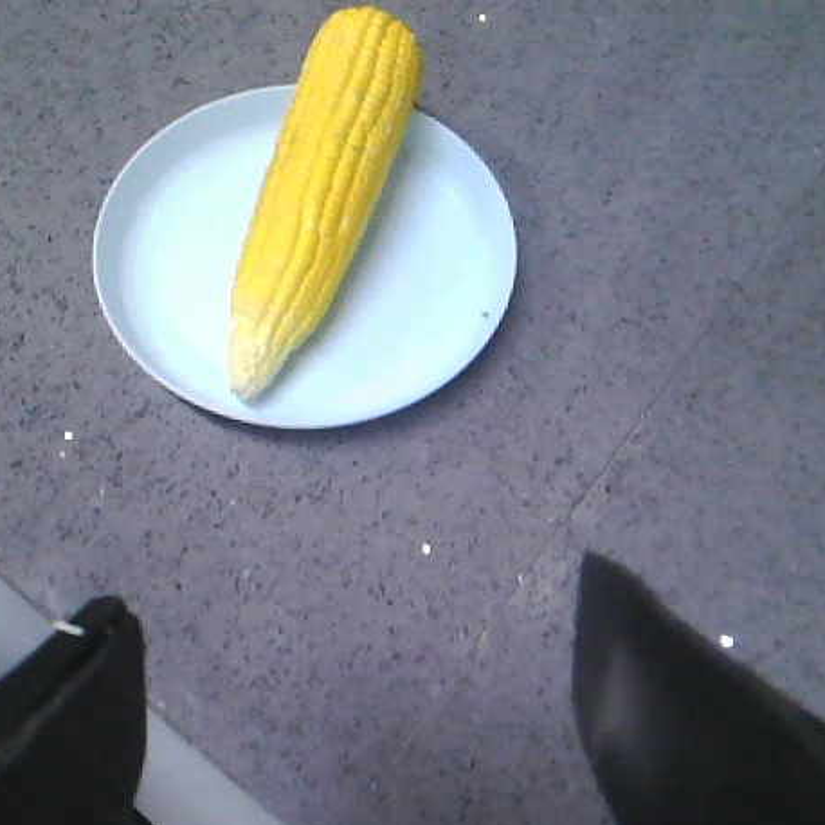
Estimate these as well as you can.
Input: To aim at the corn at 343,130, where should the TCP go, across and up or down?
A. 7 millimetres to the left, 51 millimetres up
B. 7 millimetres to the left, 51 millimetres down
Output: A
Input: Left or right: which way must the jaws travel to line up with the plate at 422,298?
A. right
B. left
Output: A
Input: If we only count the gripper's forward direction, how far is the plate at 422,298 from the fingertips?
A. 291 millimetres
B. 506 millimetres
Output: A
Input: The corn at 343,130 — how far ahead of the fingertips along the approach axis?
A. 583 millimetres
B. 286 millimetres
Output: B
